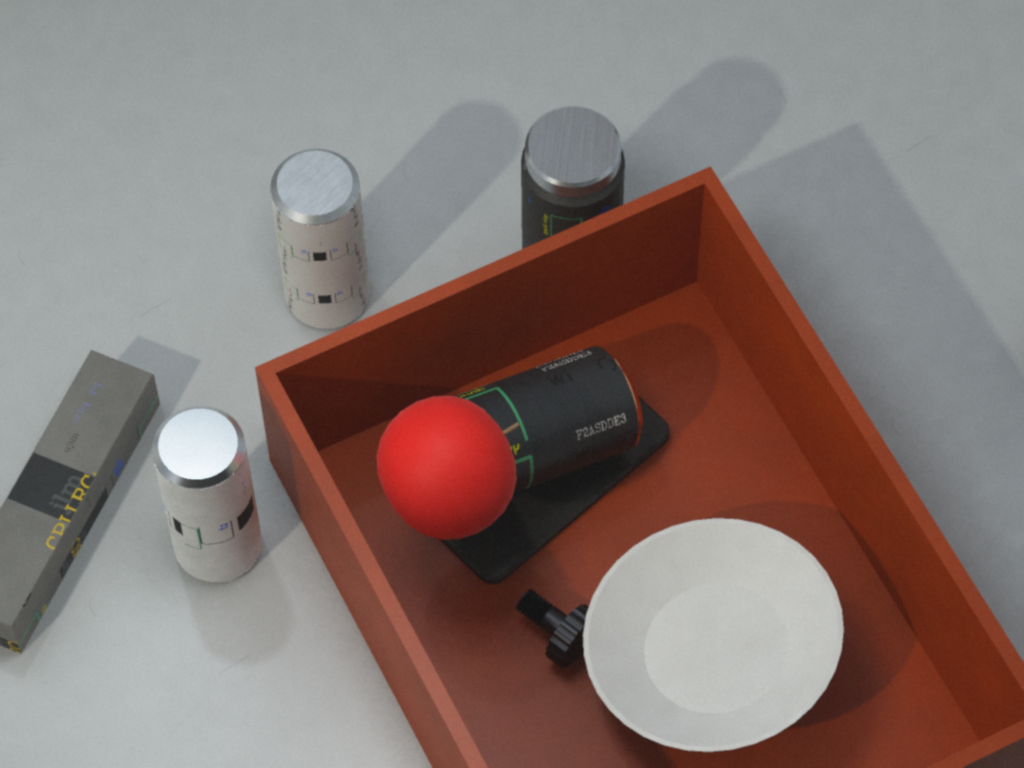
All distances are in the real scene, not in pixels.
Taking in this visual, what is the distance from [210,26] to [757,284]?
441 millimetres

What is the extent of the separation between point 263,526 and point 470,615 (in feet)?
0.458

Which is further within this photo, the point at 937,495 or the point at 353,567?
the point at 937,495

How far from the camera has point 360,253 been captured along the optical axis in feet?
6.632

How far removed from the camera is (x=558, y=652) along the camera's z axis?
1.939 m

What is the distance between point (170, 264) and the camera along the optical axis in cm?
210.0

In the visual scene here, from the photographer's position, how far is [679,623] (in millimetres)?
1947

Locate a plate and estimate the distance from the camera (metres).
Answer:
(713, 634), 1.940 metres

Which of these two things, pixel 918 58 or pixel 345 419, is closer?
pixel 345 419

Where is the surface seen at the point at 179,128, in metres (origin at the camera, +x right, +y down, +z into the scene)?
(-0.214, -0.165, 2.148)

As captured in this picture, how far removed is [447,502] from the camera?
185.6 cm

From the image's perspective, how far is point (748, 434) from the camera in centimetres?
203.6

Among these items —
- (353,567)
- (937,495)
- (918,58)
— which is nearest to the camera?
(353,567)

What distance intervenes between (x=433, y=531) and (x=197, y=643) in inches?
7.46

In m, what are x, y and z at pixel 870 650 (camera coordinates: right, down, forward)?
(0.212, 0.157, 1.967)

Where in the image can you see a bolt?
(556, 627)

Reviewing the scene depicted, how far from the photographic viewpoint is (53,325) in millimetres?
2080

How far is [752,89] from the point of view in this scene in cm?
215.9

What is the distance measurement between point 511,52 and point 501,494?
0.412 m
